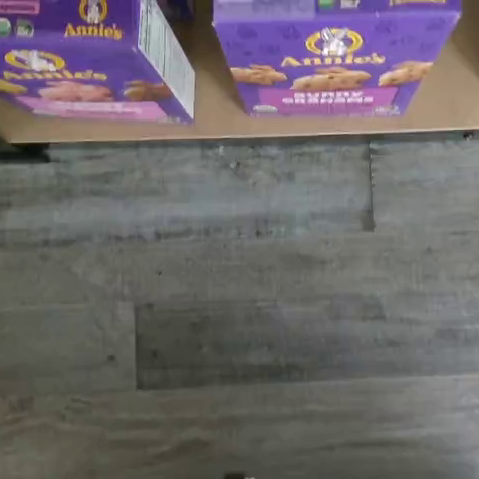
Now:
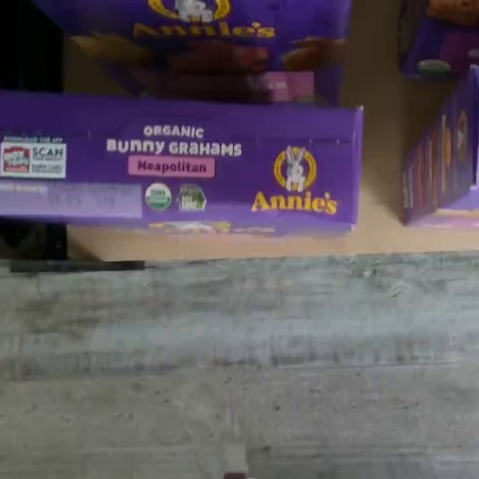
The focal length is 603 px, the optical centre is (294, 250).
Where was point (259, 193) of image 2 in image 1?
[69, 24]
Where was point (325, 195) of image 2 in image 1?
[113, 25]
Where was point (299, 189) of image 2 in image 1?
[96, 22]
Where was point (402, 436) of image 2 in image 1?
[258, 293]
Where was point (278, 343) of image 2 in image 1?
[160, 222]
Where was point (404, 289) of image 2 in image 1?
[262, 178]
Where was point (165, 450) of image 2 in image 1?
[67, 308]
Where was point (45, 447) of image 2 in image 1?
out of view
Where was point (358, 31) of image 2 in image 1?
out of view
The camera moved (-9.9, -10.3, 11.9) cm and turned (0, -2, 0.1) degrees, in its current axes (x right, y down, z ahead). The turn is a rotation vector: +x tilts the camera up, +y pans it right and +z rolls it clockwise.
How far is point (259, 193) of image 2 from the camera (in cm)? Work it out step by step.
Match in image 1: (69, 24)
Lens distortion: small
Without the rotation = (69, 24) rotated by (0, 2, -0.1) degrees = (92, 27)
Parallax in x = 92 - 259 = -167 px
Pixels from centre = 92 - 294 = -202 px
Depth = (focal length * move right - pixels from centre * move ahead) / parallax = (603 * (-9.9) - (-202) * 11.9) / (-167) = (-5969.7 - (-2403.8)) / (-167) = -3565.9 / (-167) = 21.4 cm
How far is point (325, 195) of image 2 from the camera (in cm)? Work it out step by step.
Match in image 1: (113, 25)
Lens distortion: small
Without the rotation = (113, 25) rotated by (0, 2, -0.1) degrees = (135, 27)
Parallax in x = 135 - 325 = -190 px
Pixels from centre = 135 - 294 = -159 px
Depth = (focal length * move right - pixels from centre * move ahead) / parallax = (603 * (-9.9) - (-159) * 11.9) / (-190) = (-5969.7 - (-1892.1)) / (-190) = -4077.6 / (-190) = 21.5 cm
